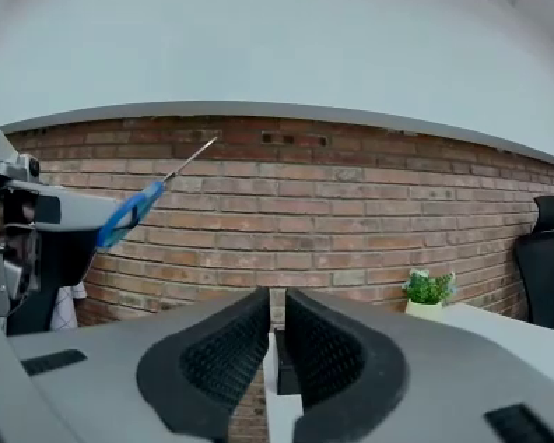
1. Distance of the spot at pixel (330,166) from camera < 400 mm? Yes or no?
no
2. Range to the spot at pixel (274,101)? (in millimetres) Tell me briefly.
Around 560 mm.
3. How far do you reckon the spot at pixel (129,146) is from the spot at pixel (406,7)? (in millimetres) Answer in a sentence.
That's roughly 1404 mm.
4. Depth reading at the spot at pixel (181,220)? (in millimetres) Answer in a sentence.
The camera is 687 mm from the spot at pixel (181,220).
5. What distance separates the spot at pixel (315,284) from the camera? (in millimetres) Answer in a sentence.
The camera is 707 mm from the spot at pixel (315,284).
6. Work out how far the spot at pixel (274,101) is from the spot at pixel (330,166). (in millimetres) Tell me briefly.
Straight line: 299 mm.
